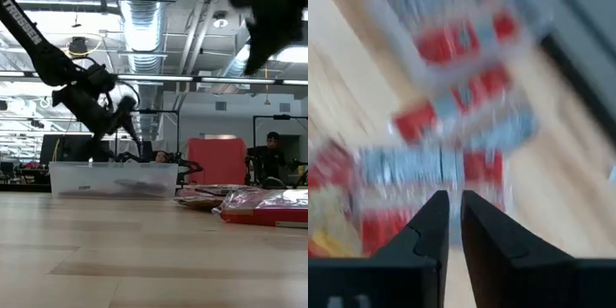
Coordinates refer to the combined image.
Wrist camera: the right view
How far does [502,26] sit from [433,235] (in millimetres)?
329

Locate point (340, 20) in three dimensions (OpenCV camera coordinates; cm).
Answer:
(-15.2, -16.9, 33.1)

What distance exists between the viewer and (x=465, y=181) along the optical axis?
31.7 centimetres

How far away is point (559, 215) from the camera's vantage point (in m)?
0.363

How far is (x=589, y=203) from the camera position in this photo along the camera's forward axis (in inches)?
14.98

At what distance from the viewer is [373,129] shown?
12.07 inches

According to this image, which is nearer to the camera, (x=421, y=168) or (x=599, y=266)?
(x=599, y=266)

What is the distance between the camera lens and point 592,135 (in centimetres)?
41.4

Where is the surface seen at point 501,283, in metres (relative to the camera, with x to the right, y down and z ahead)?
(0.009, 0.032, 0.069)

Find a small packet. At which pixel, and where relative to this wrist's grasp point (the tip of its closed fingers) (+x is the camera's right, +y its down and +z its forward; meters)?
(408,167), offset (-0.055, -0.005, 0.187)

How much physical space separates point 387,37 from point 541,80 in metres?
0.223

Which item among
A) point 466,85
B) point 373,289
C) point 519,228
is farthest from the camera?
point 466,85

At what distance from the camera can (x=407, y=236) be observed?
0.067 m

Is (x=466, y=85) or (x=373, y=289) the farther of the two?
(x=466, y=85)

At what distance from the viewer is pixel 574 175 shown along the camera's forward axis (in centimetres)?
38.6

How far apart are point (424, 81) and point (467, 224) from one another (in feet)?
0.914

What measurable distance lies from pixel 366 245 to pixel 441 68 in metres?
0.201

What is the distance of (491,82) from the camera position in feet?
1.227
